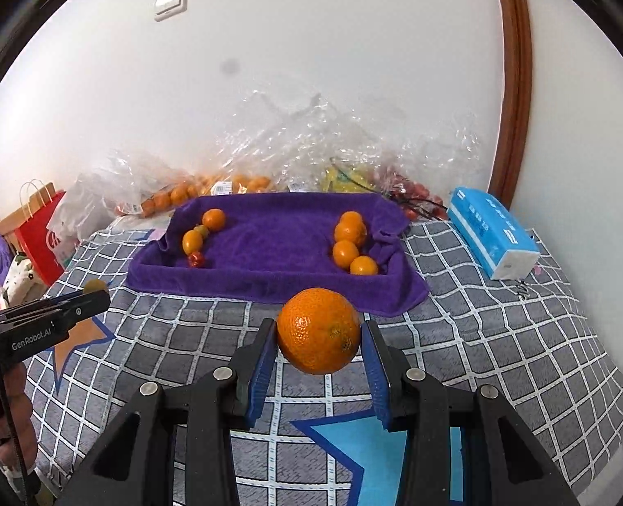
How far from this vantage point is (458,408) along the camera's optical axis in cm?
5.8

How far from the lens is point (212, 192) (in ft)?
1.608

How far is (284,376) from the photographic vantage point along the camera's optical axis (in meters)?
0.201

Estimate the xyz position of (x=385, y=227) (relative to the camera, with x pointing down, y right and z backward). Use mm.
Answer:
(-36, 101, -336)

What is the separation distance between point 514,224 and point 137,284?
535 millimetres

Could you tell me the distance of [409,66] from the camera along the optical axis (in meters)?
0.393

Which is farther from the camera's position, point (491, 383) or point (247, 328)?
point (247, 328)

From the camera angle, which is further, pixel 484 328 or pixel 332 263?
pixel 332 263

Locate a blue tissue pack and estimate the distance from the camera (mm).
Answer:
[493, 230], 267 mm

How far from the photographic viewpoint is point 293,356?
0.101 meters

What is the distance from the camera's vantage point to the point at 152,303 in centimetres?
27.1

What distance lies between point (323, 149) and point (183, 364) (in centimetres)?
39.4

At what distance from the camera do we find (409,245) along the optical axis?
0.348 m

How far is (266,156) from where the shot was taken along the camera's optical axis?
47.0 cm

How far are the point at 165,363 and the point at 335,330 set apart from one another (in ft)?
0.672

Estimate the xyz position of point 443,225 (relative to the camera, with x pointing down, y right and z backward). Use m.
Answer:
(-0.045, 0.207, -0.360)

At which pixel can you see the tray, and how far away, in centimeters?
(273,286), 26.2 centimeters

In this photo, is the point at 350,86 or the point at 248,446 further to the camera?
the point at 350,86

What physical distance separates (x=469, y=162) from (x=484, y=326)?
353 mm
